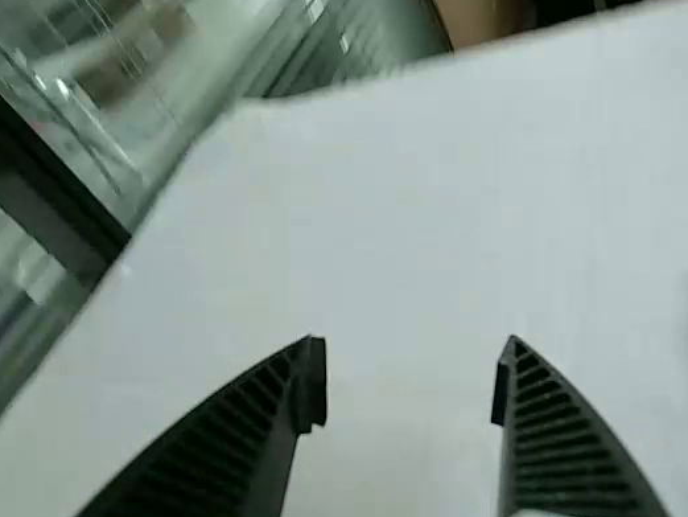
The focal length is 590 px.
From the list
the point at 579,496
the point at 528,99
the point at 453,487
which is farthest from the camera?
the point at 528,99

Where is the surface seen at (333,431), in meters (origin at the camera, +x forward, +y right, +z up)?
(0.309, -0.006, -0.090)

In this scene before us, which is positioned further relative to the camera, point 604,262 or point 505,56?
point 505,56

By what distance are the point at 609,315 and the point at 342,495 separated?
0.153 m

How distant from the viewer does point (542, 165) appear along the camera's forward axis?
0.393m

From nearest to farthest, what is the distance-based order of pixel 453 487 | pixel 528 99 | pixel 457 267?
pixel 453 487 → pixel 457 267 → pixel 528 99

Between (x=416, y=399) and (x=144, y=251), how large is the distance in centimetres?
36.0

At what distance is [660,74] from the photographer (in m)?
0.405

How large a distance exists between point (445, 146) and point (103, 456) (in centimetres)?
32.8

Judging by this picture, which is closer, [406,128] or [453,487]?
[453,487]

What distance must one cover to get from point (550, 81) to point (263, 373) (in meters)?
0.421

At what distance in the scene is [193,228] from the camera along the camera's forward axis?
22.10 inches

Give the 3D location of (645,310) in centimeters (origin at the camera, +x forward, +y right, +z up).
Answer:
(27.9, 14.2, -2.4)

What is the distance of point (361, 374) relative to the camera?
33.0 cm

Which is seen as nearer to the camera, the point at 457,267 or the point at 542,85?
the point at 457,267

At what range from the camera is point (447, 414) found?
0.940 ft

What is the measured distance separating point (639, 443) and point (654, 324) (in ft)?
0.197

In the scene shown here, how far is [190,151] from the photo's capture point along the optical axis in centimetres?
70.5

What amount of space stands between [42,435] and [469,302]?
31.6 cm

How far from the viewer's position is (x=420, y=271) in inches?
14.55

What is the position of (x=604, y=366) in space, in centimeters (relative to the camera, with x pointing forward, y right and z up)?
(26.7, 11.7, -4.9)

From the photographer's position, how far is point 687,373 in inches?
9.80

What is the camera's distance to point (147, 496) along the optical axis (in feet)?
0.280
